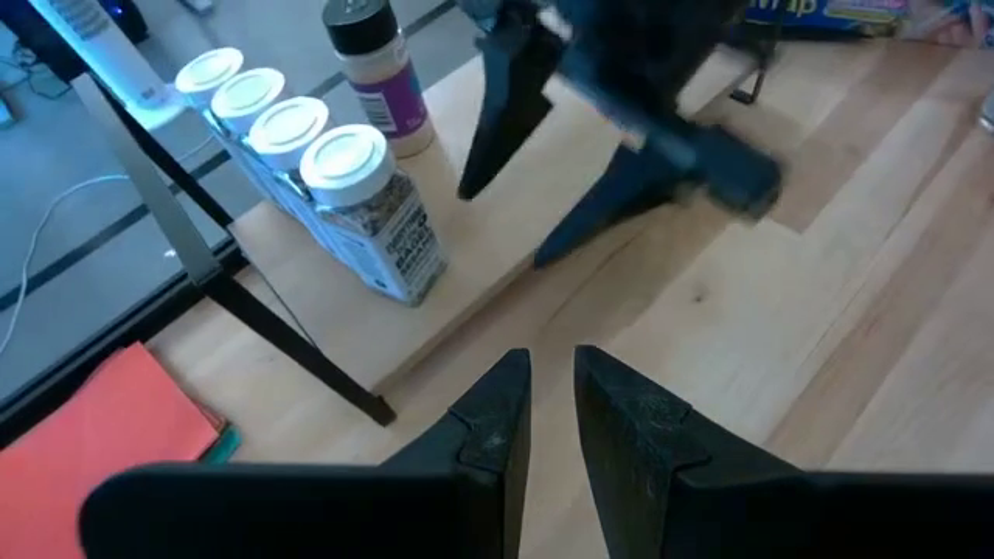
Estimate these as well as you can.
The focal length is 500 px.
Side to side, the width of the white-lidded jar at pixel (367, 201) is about 4.4 centimetres.
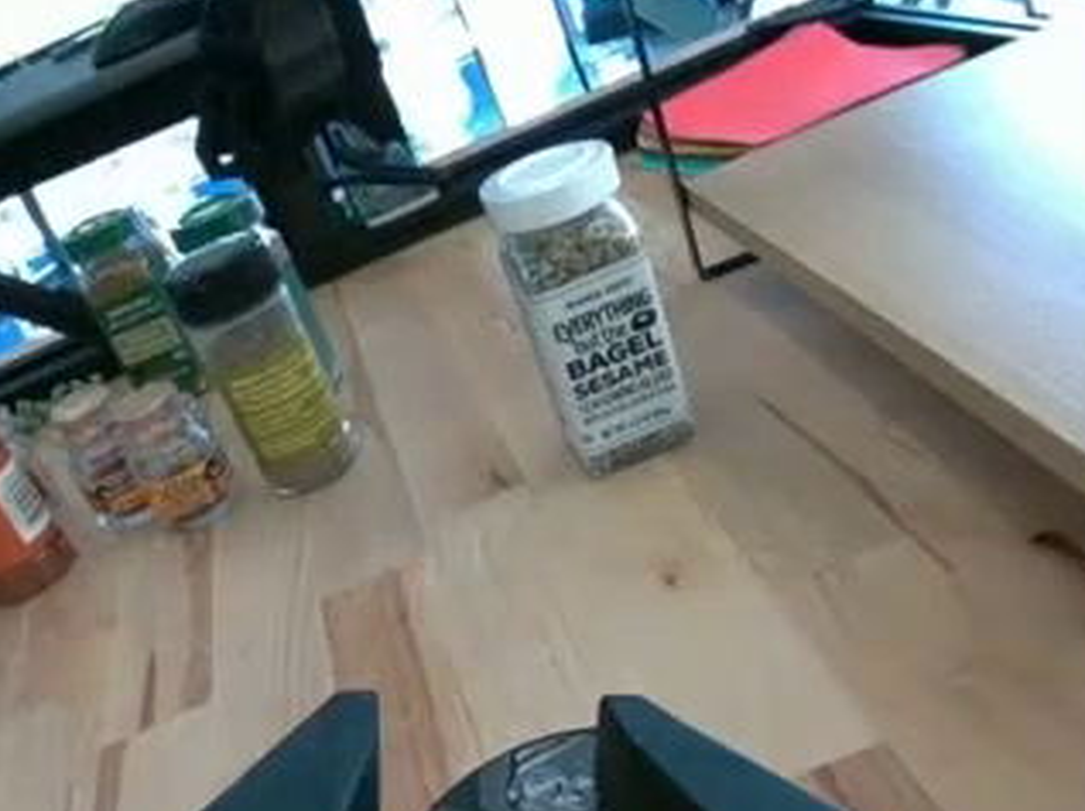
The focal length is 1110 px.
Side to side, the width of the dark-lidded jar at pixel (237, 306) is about 4.2 centimetres.
